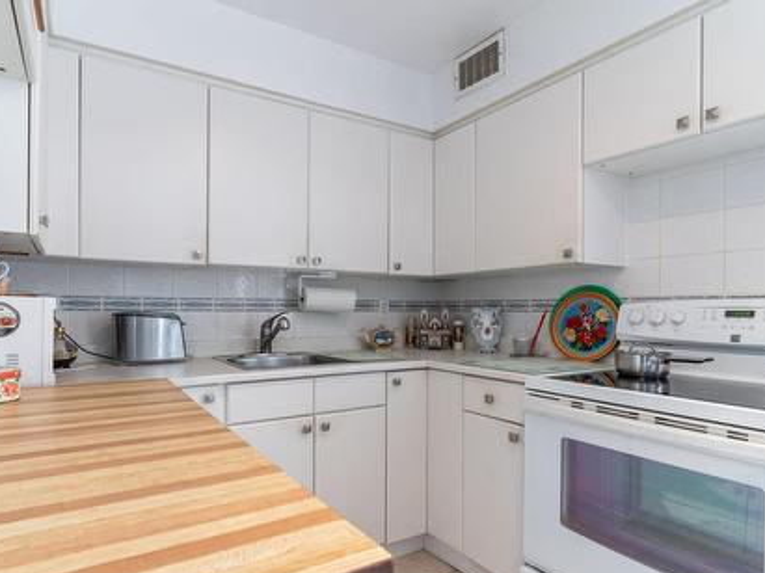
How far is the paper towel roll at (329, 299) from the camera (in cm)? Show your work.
Edge pixels: (301, 299), (356, 302)
Actual span ≈ 28.5 cm
Span in pixels = √((356 − 301)² + (302 − 299)²) = 55 px
Focal length ≈ 450 px
Distance = focal length × actual span ÷ span in pixels = 450 × 28.5 ÷ 55 = 233.2 cm
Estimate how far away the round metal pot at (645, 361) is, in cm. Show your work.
Edge pixels: (613, 360), (670, 365)
Actual span ≈ 18.6 cm
Span in pixels = √((670 − 613)² + (365 − 360)²) = 57 px
Distance = focal length × actual span ÷ span in pixels = 450 × 18.6 ÷ 57 = 146.8 cm
